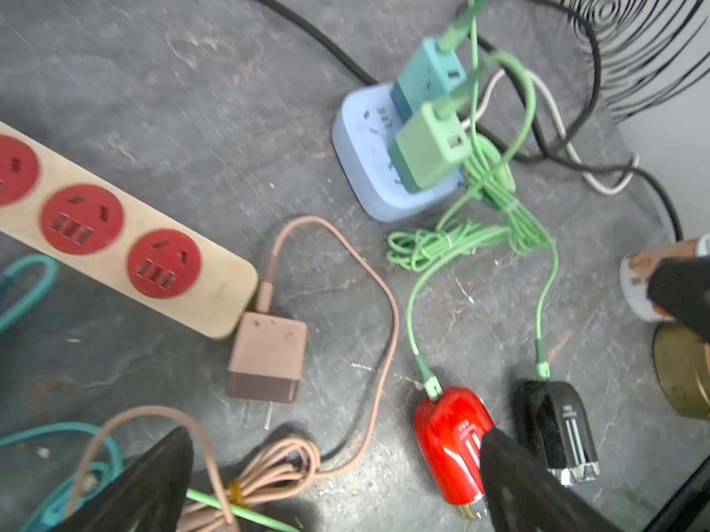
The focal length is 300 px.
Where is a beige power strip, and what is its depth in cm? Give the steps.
Position in the image: (4, 180)
Endpoints: (45, 253), (90, 173)
Apparent span = √((90 - 45)² + (253 - 173)²) = 92 px
Actual span ≈ 4.5 cm
Distance = focal length × actual span / apparent span = 300 × 4.5 / 92 = 14.7 cm
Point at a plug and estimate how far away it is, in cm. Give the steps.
Position in the image: (267, 357)
Endpoints: (236, 337), (305, 348)
Apparent span = √((305 - 236)² + (348 - 337)²) = 70 px
Actual span ≈ 4.0 cm
Distance = focal length × actual span / apparent span = 300 × 4.0 / 70 = 17.1 cm
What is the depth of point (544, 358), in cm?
24.7
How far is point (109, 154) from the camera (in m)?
0.19
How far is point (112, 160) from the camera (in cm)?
19.4
